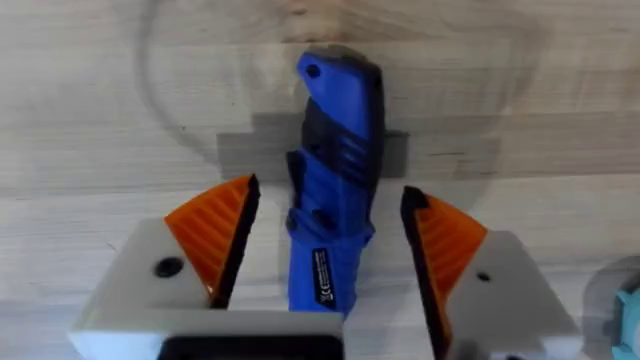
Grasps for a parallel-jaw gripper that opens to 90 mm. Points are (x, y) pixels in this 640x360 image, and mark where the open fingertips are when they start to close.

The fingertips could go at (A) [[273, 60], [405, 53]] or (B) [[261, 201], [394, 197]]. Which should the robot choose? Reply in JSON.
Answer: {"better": "B", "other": "off_balance"}

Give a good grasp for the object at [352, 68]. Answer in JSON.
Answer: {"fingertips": [[273, 180], [386, 183]]}

